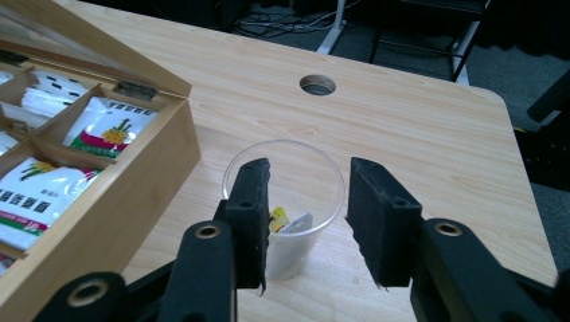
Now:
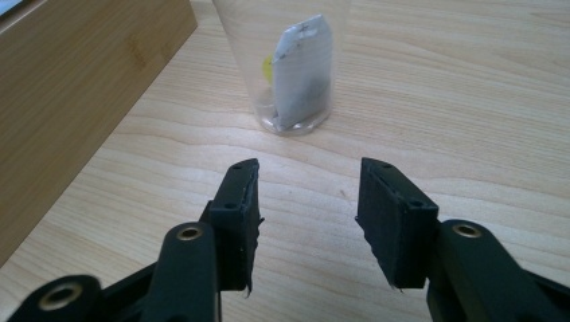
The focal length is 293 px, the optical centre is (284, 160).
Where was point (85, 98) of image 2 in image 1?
[115, 246]
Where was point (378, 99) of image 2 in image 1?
[342, 248]
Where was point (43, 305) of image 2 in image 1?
on the gripper
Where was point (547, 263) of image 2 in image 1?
out of view
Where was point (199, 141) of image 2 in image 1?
hidden
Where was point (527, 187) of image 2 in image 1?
out of view
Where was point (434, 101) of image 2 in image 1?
hidden
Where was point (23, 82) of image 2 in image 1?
[79, 252]
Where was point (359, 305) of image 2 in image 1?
out of view
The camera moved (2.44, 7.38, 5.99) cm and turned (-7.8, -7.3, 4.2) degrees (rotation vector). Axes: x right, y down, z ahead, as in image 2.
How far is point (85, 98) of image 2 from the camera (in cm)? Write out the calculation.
Same point in image 1: (115, 246)
Lens distortion: small
Corrected for the turn = (115, 246) rotated by (7.8, 7.3, -4.2) degrees = (170, 210)
Disparity in y = 210 - 98 = 112 px
Pixels from centre = 210 - 160 = 50 px
Depth = (focal length * move down - pixels from centre * move ahead) / disparity = (293 * 7.38 - 50 * 5.99) / 112 = (2162.34 - 299.5) / 112 = 1862.84 / 112 = 16.6 cm
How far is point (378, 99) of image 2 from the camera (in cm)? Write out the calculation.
Same point in image 1: (342, 248)
Lens distortion: small
Corrected for the turn = (342, 248) rotated by (7.8, 7.3, -4.2) degrees = (385, 202)
Disparity in y = 202 - 99 = 103 px
Pixels from centre = 202 - 160 = 42 px
Depth = (focal length * move down - pixels from centre * move ahead) / disparity = (293 * 7.38 - 42 * 5.99) / 103 = (2162.34 - 251.58) / 103 = 1910.76 / 103 = 18.6 cm
